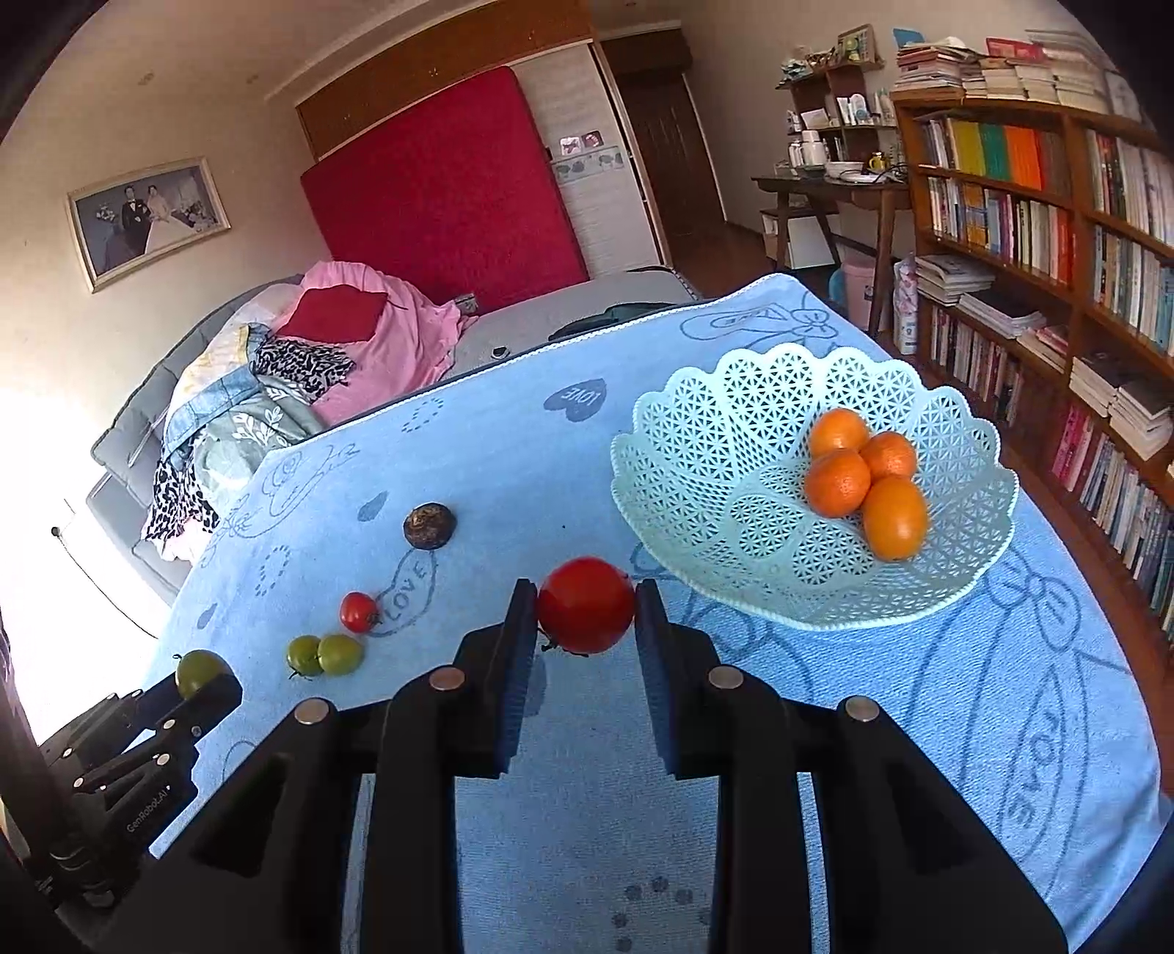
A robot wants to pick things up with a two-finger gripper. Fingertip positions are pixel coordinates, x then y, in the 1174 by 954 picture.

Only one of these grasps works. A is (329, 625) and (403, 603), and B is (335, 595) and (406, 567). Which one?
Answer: A

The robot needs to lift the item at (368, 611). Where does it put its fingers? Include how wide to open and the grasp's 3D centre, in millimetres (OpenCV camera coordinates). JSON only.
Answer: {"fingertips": [[334, 628], [395, 603]], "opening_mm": 56, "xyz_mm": [-153, 95, 281]}

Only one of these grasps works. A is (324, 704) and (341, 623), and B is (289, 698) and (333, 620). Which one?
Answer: B

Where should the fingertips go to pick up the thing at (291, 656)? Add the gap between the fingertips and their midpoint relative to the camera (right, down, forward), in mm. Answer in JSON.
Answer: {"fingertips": [[318, 699], [331, 622]], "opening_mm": 65, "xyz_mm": [-177, 122, 258]}

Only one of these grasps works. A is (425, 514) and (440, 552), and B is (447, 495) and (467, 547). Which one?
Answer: A

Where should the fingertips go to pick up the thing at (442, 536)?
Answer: [[397, 525], [460, 549]]

